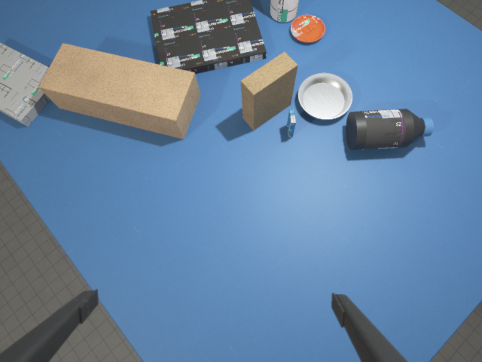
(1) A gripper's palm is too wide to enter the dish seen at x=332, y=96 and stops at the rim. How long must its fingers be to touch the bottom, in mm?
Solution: 15
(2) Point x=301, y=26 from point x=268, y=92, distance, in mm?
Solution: 235
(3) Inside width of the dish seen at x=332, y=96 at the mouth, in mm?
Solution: 89
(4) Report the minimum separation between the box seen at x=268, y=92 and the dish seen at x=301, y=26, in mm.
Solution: 114
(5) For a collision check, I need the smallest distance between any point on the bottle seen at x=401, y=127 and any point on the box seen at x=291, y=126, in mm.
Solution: 91
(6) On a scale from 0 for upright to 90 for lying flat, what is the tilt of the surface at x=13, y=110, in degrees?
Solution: 89
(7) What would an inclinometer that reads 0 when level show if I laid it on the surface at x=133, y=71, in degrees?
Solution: 0
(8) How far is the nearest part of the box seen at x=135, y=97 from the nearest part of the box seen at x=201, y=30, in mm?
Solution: 12
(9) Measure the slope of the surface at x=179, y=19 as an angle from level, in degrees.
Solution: 0
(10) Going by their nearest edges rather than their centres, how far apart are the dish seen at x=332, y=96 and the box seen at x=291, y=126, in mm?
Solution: 28
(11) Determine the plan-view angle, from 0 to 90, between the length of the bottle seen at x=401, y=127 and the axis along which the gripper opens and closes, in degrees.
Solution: 3
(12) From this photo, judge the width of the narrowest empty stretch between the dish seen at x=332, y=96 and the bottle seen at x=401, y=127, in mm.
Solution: 10
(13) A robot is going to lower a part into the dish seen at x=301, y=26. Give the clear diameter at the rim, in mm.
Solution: 61
